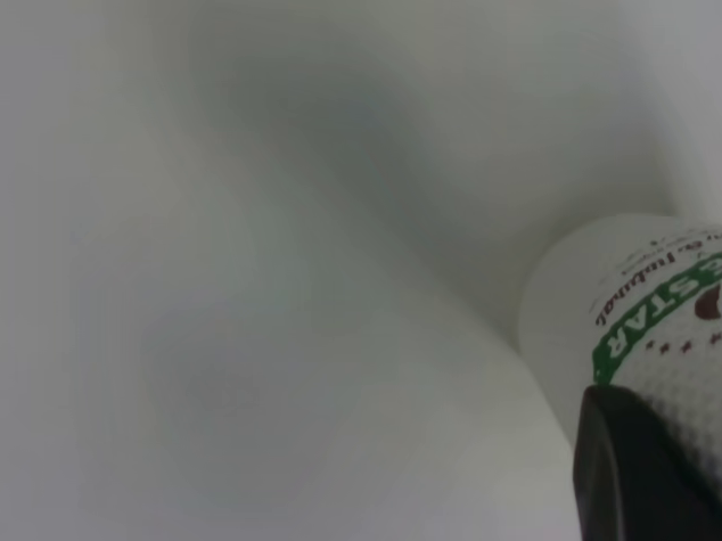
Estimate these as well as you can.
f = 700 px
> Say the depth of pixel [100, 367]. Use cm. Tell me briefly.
21.2 centimeters or so.
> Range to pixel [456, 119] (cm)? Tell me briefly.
20.2 centimeters or so.
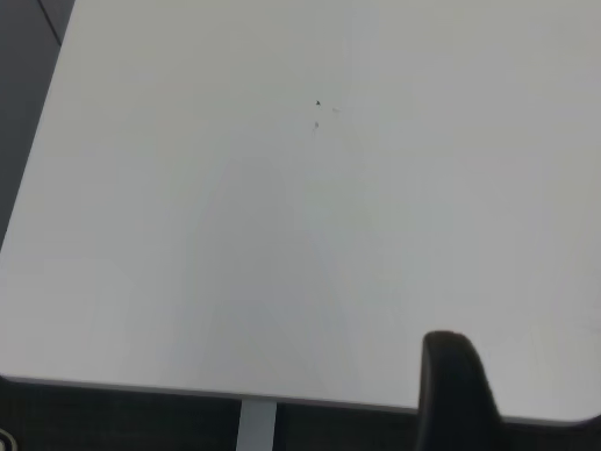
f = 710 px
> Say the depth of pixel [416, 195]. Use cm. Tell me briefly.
51.7 centimeters or so.
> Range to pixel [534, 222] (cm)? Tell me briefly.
50.4 centimeters or so.
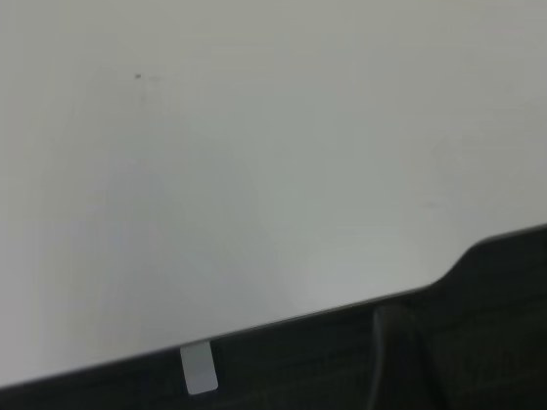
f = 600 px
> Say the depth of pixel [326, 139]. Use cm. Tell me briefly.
49.0 centimeters or so.
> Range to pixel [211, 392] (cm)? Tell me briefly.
129.0 centimeters or so.
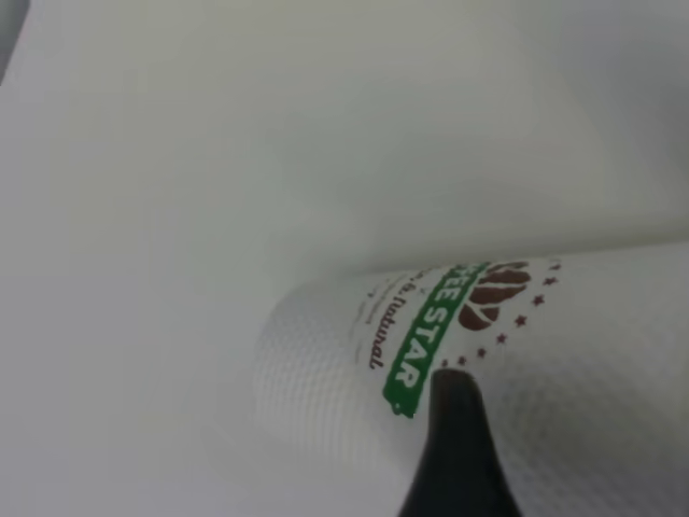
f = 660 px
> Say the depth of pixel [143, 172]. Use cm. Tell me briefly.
27.4 centimeters or so.
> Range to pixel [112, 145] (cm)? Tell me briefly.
28.1 centimeters or so.
